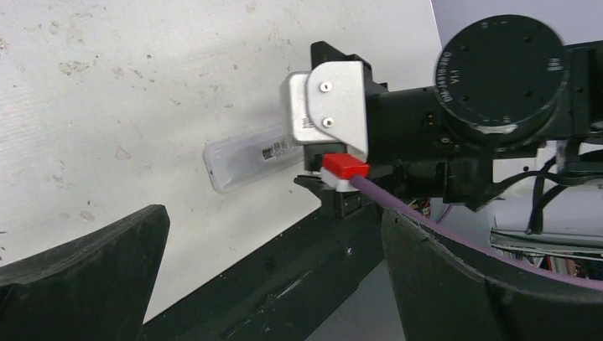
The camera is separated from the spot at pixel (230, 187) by 36.4 cm.
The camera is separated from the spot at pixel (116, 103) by 31.0 cm.
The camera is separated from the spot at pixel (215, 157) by 35.2 cm.
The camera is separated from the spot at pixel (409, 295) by 11.7 cm.
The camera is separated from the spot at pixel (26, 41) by 26.8 cm.
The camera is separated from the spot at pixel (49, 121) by 27.6 cm.
